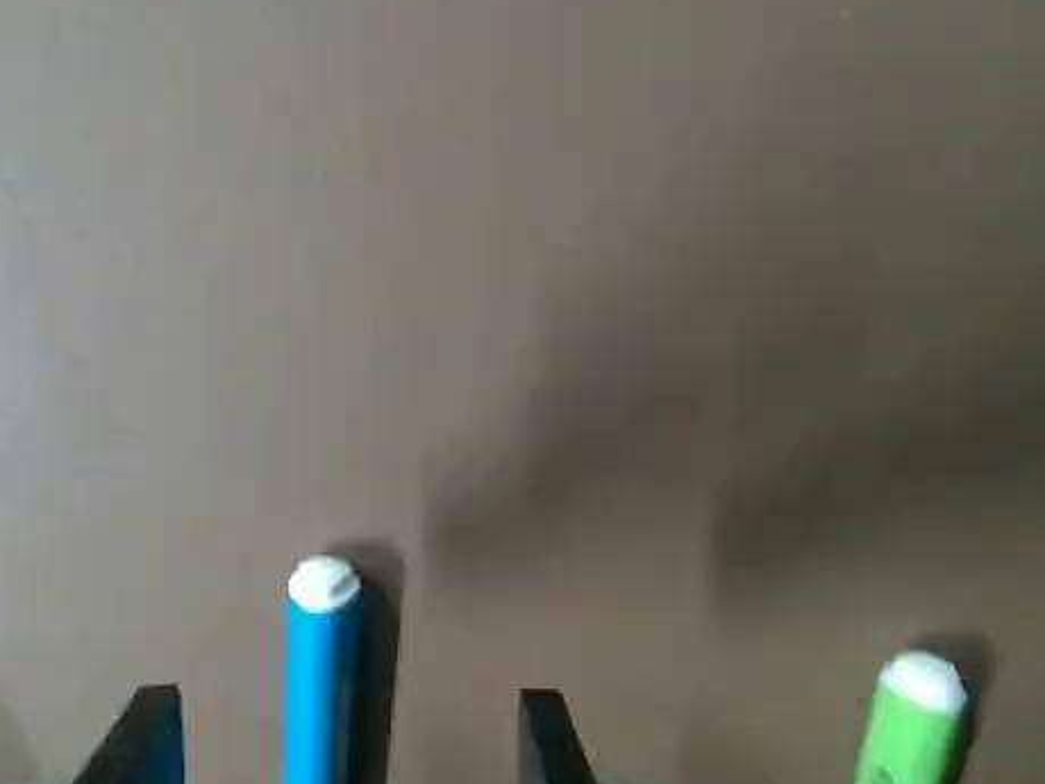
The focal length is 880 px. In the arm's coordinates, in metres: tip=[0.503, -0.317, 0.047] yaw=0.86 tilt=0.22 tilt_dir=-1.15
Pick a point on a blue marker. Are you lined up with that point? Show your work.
Blue marker: pixel (325, 582)
Where the gripper would land: (381, 603)
Error right in the picture ≈ -0.011 m
Error up in the picture ≈ 0.009 m
Picture right, in the arm's axes = (cos(yaw), sin(yaw)) = (cos(0.86), sin(0.86)) = (0.652, 0.758)
Picture up, in the arm's axes = (-sin(yaw), cos(yaw)) = (-0.758, 0.652)
Move = error right × picture right + error up × picture up = -0.011 × (0.652, 0.758) + 0.009 × (-0.758, 0.652) = (-0.014, -0.002) m
Goal = tip + move = (0.503, -0.317) + (-0.014, -0.002) = (0.489, -0.319) m
Length of the move = √((-0.014)² + (-0.002)²) = 0.014 m
Lined up (within 0.02 m)? 0.014 < 0.02, so yes
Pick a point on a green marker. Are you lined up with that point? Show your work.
Green marker: pixel (916, 712)
Where the gripper would land: (381, 603)
Error right in the picture ≈ 0.112 m
Error up in the picture ≈ -0.016 m
Picture right, in the arm's axes = (cos(yaw), sin(yaw)) = (cos(0.86), sin(0.86)) = (0.652, 0.758)
Picture up, in the arm's axes = (-sin(yaw), cos(yaw)) = (-0.758, 0.652)
Move = error right × picture right + error up × picture up = 0.112 × (0.652, 0.758) + (-0.016) × (-0.758, 0.652) = (0.085, 0.074) m
Goal = tip + move = (0.503, -0.317) + (0.085, 0.074) = (0.588, -0.243) m
Length of the move = √(0.085² + 0.074²) = 0.113 m
Lined up (within 0.02 m)? 0.113 ≥ 0.02, so no
